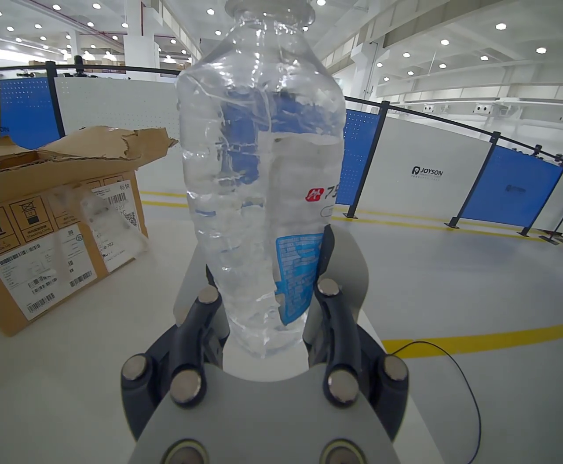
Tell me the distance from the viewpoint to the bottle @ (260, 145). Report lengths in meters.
0.071 meters
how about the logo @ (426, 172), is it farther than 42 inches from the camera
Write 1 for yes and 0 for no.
1
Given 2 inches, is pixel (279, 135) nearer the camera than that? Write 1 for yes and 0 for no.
0
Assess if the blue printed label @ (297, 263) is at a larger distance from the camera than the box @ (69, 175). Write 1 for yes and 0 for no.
0
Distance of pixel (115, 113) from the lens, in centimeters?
167.1 centimeters
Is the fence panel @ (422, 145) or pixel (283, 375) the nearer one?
pixel (283, 375)
